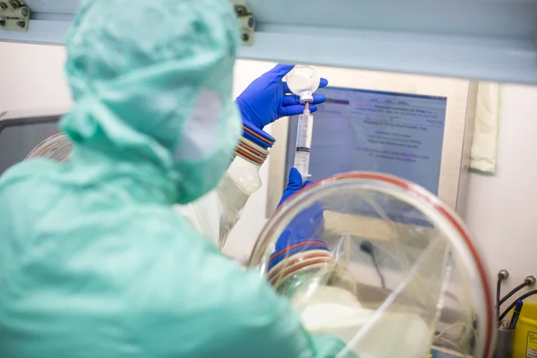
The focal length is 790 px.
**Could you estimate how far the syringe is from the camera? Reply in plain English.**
Roughly 4.5 feet.

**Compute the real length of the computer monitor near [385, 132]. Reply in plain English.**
That's around 1.4 feet.

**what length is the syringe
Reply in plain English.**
About 0.5 feet.

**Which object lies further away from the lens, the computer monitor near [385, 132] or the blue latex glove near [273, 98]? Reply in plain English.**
The computer monitor is the more distant one.

